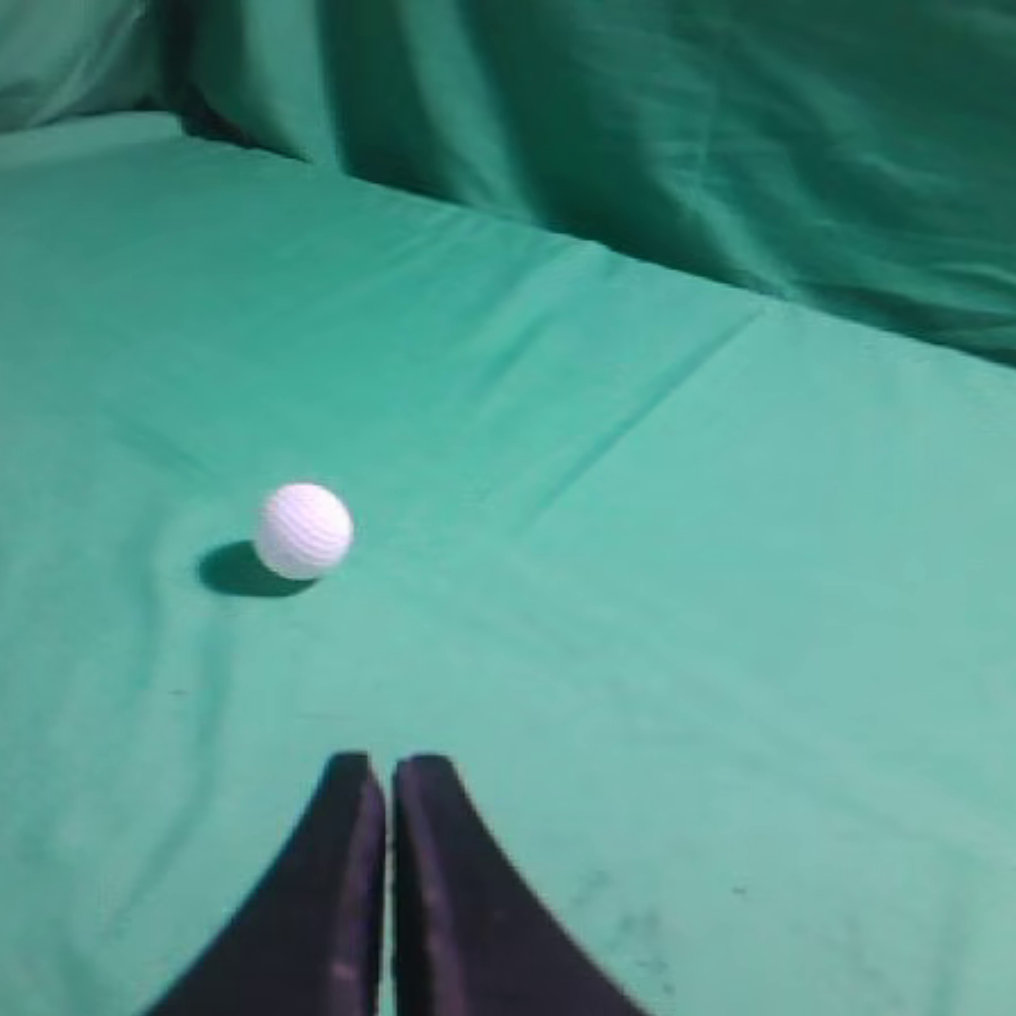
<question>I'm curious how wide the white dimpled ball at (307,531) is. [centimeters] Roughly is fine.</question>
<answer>4 cm.</answer>
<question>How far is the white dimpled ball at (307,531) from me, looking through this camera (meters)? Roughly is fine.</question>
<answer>0.45 m.</answer>
